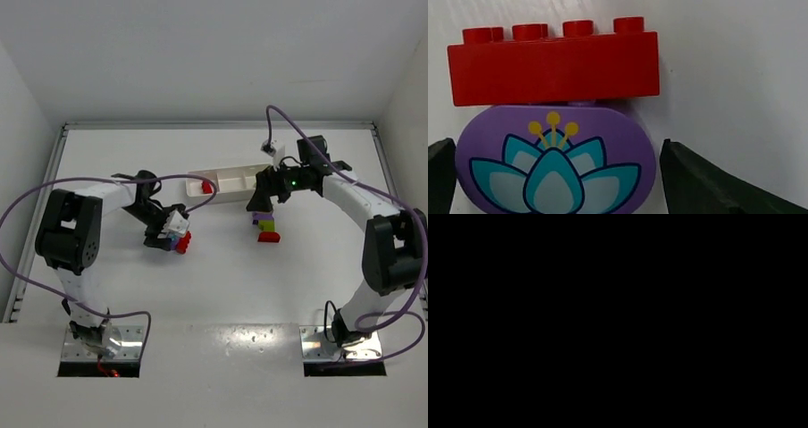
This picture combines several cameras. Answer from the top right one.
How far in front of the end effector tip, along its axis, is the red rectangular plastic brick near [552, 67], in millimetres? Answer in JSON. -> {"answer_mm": 7}
